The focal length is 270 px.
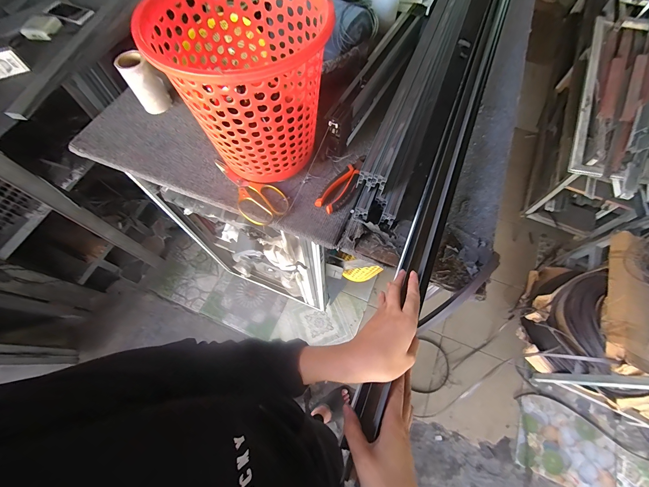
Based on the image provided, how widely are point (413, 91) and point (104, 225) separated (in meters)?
1.21

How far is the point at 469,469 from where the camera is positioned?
3.898ft

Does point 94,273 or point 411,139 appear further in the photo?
point 94,273

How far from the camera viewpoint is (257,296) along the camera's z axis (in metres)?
1.43

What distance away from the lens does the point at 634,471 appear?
1148 mm

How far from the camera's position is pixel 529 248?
1551 mm

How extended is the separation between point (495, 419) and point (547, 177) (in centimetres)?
133.8

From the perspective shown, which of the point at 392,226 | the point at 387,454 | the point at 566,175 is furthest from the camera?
the point at 566,175

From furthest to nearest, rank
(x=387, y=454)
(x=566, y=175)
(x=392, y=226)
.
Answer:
(x=566, y=175) → (x=392, y=226) → (x=387, y=454)

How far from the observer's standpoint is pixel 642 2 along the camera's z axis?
48.91 inches

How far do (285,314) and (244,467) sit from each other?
120.1 cm

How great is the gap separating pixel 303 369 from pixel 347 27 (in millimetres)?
714

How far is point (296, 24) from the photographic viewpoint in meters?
0.44

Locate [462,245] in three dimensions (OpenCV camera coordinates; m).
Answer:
(0.247, 0.003, 0.490)

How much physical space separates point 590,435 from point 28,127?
2505mm

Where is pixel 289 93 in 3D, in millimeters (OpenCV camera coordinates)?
(-46, -197, 360)

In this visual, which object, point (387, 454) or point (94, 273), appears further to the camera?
point (94, 273)

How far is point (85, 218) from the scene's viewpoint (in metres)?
0.99

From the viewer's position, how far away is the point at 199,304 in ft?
4.67

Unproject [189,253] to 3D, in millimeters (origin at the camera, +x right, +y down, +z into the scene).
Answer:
(-755, 58, 1530)

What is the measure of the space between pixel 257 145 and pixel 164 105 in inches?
13.97

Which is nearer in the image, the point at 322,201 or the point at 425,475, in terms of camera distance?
the point at 322,201

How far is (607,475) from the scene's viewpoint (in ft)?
3.71
